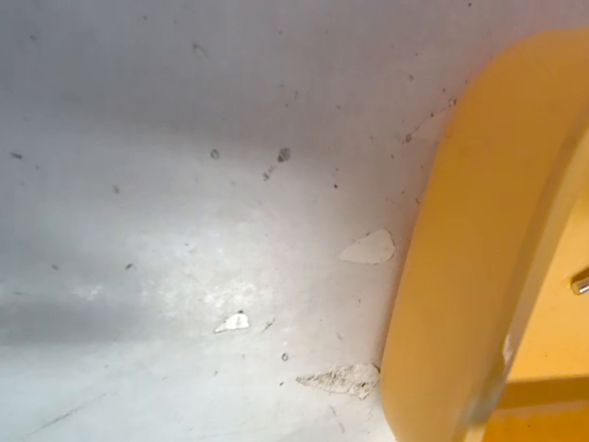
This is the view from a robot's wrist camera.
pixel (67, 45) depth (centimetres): 11.7
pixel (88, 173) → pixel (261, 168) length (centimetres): 3.8
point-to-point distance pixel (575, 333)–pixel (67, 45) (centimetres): 19.7
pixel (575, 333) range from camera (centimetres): 18.8
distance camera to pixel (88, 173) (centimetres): 12.4
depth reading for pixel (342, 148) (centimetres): 13.7
